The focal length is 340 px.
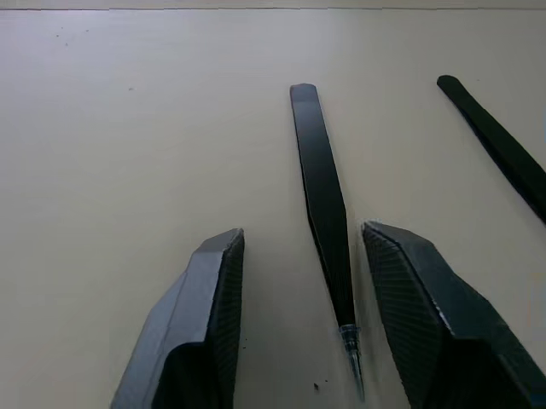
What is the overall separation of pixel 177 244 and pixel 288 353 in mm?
46

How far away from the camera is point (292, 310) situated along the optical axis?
9.3cm

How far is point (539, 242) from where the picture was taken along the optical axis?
4.38 inches

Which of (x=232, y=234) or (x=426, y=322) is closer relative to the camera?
(x=426, y=322)

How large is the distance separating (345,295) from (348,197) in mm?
37

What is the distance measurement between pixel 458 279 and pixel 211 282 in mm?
48

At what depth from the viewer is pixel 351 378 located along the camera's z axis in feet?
0.273

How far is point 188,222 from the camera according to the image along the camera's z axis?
10.9 centimetres

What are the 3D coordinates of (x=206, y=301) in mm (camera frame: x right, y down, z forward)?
(-12, 18, 63)

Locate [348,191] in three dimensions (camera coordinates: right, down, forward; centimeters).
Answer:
(2.7, -0.5, 11.9)

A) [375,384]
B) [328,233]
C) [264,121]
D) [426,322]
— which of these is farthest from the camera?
[264,121]

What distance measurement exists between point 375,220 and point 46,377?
3.99 inches

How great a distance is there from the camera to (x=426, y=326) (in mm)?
61

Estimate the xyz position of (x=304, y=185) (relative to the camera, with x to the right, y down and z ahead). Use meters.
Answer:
(0.011, -0.007, 0.119)

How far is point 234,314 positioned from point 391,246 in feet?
0.127

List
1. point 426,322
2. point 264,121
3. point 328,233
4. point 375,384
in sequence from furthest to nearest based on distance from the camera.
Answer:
point 264,121 → point 328,233 → point 375,384 → point 426,322

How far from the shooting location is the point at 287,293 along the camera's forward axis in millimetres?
96

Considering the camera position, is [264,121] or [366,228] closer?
[366,228]

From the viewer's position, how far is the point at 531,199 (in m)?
0.120

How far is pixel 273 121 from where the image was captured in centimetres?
14.1

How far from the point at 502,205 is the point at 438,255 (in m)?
0.069

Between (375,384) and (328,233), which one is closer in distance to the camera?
(375,384)

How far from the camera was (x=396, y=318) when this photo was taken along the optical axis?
0.075 meters
